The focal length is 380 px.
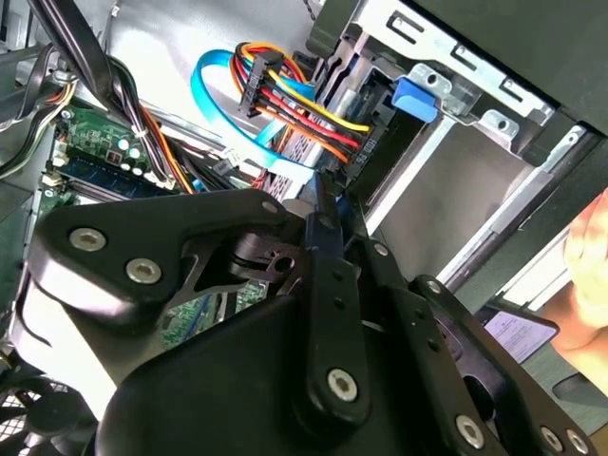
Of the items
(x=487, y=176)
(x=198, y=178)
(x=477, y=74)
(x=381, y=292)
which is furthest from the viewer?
(x=198, y=178)

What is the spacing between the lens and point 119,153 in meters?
0.286

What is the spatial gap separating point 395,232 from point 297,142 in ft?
0.367

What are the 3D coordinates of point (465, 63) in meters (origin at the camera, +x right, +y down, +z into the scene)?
(0.054, -0.054, 0.123)

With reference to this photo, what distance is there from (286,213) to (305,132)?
0.045 meters

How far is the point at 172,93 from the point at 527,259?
25.8 cm

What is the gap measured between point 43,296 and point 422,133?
0.138m

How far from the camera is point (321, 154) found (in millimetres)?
160

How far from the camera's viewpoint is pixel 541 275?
0.408m

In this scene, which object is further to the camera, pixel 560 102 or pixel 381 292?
pixel 560 102

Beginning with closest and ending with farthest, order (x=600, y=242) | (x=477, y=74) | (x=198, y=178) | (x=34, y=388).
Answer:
(x=477, y=74)
(x=198, y=178)
(x=34, y=388)
(x=600, y=242)

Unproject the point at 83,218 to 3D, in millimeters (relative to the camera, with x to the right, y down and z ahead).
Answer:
(-44, -2, 74)

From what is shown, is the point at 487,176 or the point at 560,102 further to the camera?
the point at 487,176

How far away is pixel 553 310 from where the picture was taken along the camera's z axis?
17.56 inches

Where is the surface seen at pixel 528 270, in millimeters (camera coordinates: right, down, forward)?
(244, 48, 402)

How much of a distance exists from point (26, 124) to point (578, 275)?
511 mm

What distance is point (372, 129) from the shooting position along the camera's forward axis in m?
0.144

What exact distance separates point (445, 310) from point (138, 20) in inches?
10.62

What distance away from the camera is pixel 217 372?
6.4 centimetres

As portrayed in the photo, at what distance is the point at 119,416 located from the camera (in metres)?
0.053

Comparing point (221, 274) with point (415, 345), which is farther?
point (221, 274)

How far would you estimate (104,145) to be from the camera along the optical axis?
285mm

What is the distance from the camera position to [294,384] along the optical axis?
6.6 centimetres
